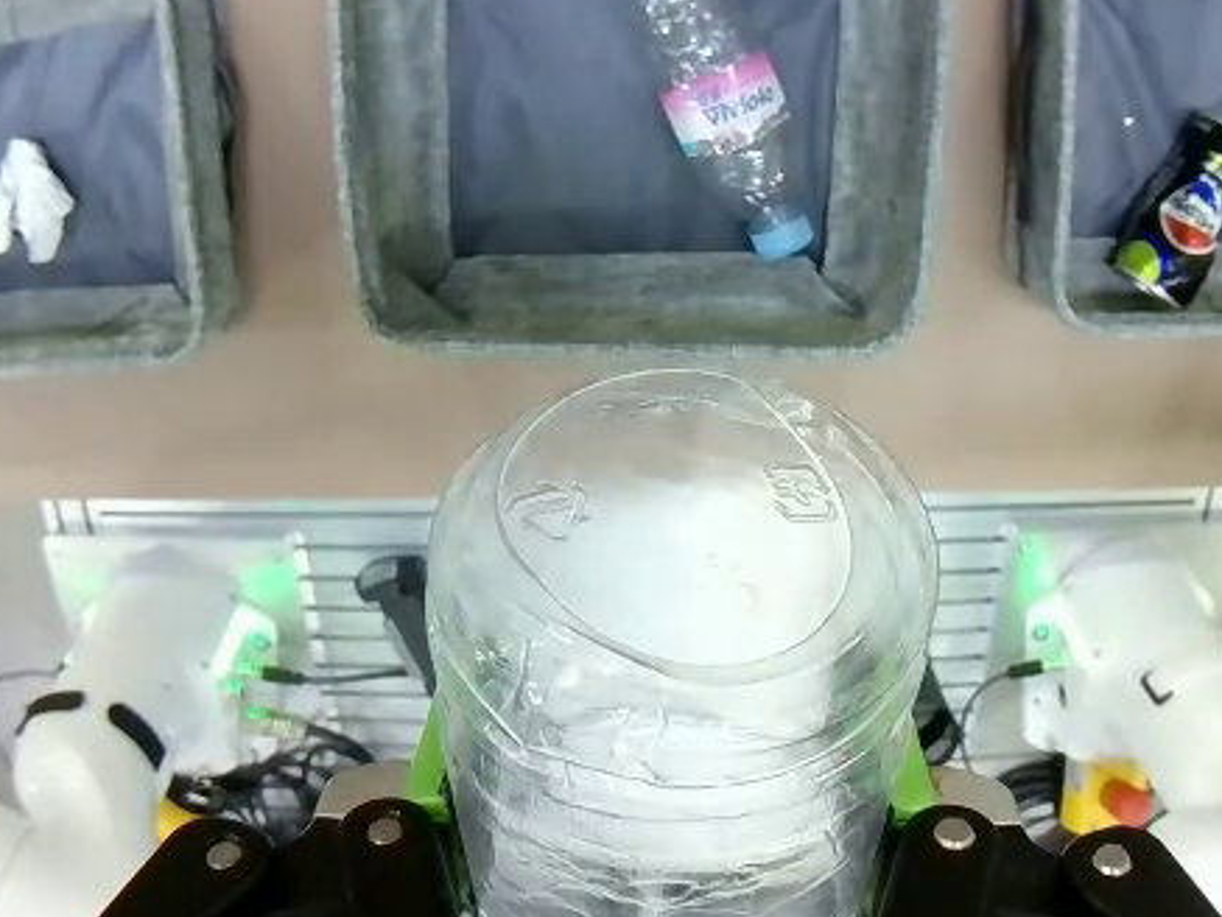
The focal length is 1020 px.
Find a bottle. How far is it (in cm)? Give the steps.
Position in the image: (722, 99)
Edges: (668, 121), (777, 85)
Span in the image = √((777 - 668)² + (121 - 85)²) = 115 px
Real span ≈ 5.7 cm
Depth = focal length · real span / span in the image = 1020 · 5.7 / 115 = 50.6 cm
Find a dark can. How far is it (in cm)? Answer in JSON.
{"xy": [1170, 239], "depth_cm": 49.8}
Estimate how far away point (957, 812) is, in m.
0.107
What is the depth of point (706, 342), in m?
0.506
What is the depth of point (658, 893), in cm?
10.4
